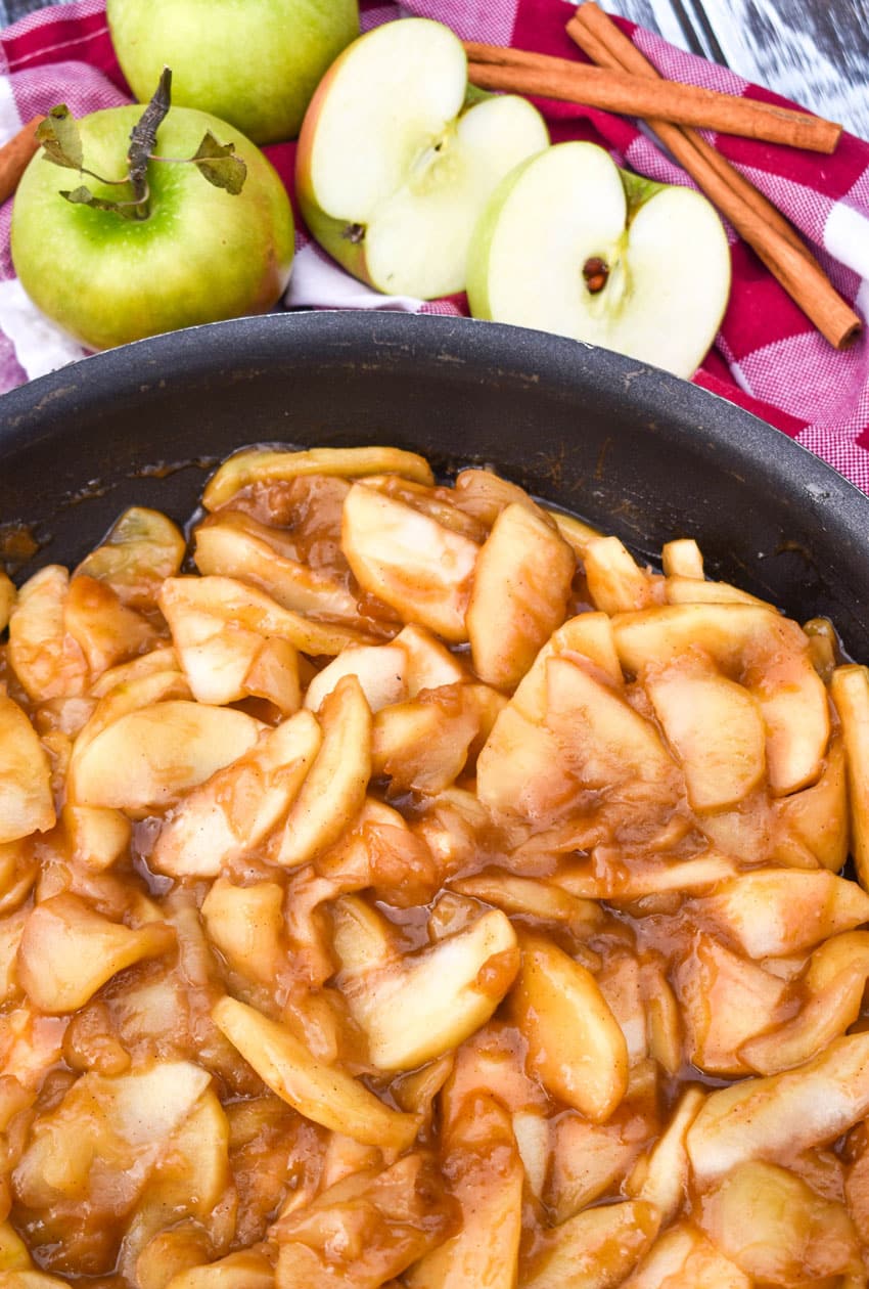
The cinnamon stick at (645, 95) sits 51 cm from the camera.
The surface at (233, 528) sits 42 cm from the camera.
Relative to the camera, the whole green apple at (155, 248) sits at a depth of 45 cm.
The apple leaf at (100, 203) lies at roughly 44 cm from the camera.
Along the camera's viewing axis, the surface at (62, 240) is 45 cm out.
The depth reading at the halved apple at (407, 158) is 49 cm.
